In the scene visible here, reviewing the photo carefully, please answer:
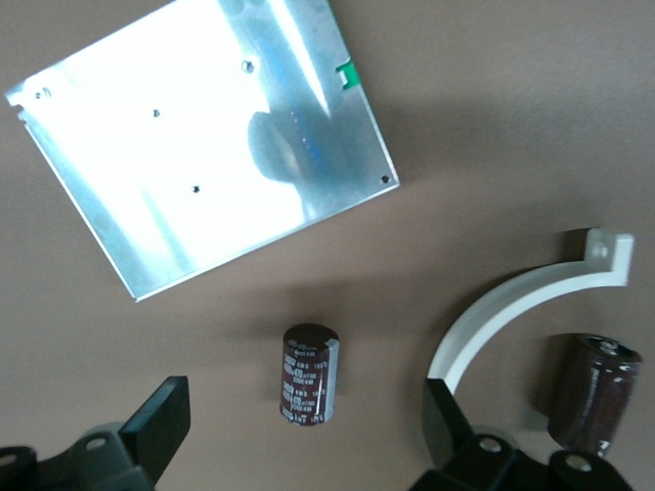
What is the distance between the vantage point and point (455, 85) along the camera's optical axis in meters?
0.19

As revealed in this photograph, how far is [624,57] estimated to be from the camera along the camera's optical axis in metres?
0.19

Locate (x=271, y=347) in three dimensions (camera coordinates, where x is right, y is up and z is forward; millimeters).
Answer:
(-34, -56, 228)

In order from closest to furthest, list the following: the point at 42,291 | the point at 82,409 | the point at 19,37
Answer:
the point at 19,37, the point at 42,291, the point at 82,409

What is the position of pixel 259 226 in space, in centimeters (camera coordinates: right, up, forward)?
(-3.0, 1.0, 17.0)

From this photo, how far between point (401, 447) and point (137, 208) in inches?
8.13

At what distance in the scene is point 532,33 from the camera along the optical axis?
18.4cm

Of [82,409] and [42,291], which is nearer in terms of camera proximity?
[42,291]

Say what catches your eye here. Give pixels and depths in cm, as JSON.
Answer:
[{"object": "small dark capacitor", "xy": [308, 374], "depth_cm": 20.1}, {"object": "white curved bracket", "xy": [512, 300], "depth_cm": 19.8}, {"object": "silver plate", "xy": [205, 138], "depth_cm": 16.0}]

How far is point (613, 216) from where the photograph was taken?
8.19 inches

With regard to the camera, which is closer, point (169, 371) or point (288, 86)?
point (288, 86)

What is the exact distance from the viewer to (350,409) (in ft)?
0.79

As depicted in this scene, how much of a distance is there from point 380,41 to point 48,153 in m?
0.15

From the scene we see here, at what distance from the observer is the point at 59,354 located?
228mm

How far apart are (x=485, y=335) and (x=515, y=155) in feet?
0.30

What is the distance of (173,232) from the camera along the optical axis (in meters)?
0.17

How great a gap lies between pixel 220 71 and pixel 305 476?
239 millimetres

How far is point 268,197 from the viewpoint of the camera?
0.17 metres
